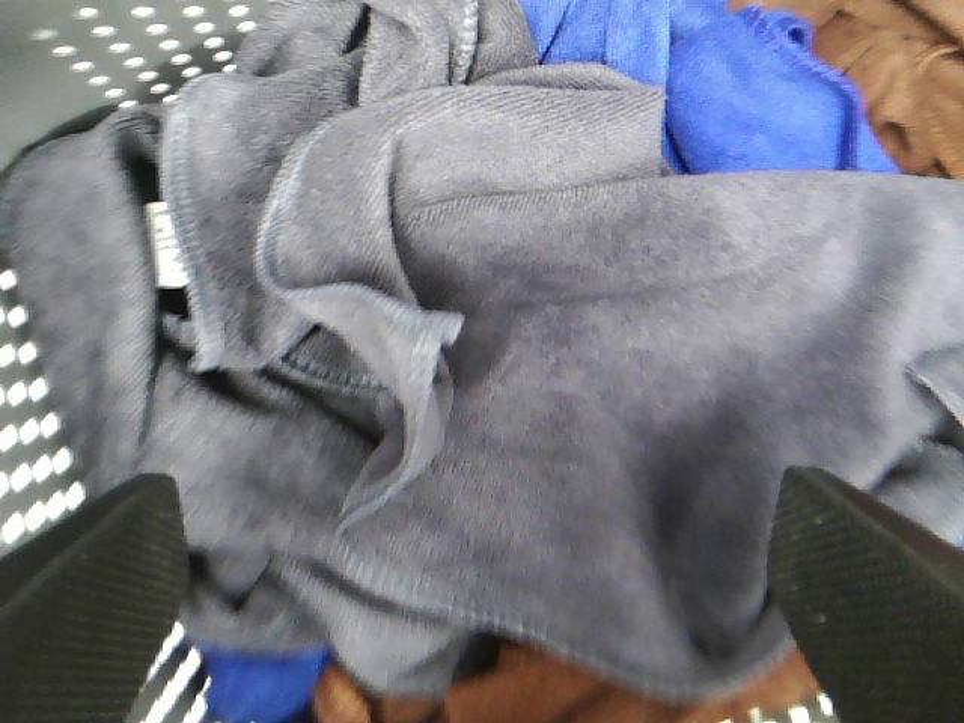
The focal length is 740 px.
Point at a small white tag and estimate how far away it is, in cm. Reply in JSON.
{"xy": [172, 274], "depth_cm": 21.5}
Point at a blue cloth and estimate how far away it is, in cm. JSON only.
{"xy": [265, 689], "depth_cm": 22.3}
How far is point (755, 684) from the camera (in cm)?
22.3
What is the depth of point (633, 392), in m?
0.247
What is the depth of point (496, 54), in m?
0.227
